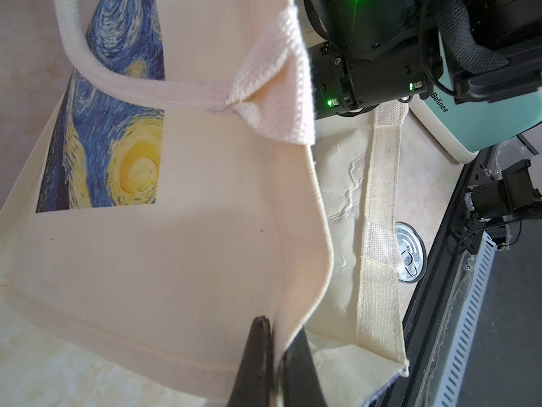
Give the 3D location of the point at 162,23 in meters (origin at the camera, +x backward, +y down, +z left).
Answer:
(-0.136, -0.091, 0.059)

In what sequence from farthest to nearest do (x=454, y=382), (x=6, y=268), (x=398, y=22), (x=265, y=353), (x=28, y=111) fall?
(x=454, y=382) → (x=28, y=111) → (x=6, y=268) → (x=398, y=22) → (x=265, y=353)

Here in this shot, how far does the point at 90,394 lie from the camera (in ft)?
0.904

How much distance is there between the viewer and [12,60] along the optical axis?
311 mm

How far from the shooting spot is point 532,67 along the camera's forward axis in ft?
0.459

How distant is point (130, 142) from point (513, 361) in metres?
0.665

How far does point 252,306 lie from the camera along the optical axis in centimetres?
10.5

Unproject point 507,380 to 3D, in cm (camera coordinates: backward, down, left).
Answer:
(-46.4, 27.5, -39.4)

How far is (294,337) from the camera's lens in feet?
0.262

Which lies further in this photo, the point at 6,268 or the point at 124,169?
the point at 6,268

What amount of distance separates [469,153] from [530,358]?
363 millimetres

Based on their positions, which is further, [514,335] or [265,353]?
[514,335]

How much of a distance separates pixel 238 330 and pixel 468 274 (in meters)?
0.539

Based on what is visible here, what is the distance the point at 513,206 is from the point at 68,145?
620 millimetres

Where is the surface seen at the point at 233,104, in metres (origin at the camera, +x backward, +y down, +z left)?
(-0.078, -0.028, 0.011)

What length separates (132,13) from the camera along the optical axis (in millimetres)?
149

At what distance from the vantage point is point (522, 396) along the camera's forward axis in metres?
0.467

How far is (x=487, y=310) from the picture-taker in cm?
48.5

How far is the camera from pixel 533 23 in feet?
0.424

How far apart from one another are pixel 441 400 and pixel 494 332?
0.167 meters

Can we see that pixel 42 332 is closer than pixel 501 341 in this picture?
Yes

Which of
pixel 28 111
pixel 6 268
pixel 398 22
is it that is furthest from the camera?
pixel 28 111

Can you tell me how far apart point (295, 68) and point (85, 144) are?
6.37 inches
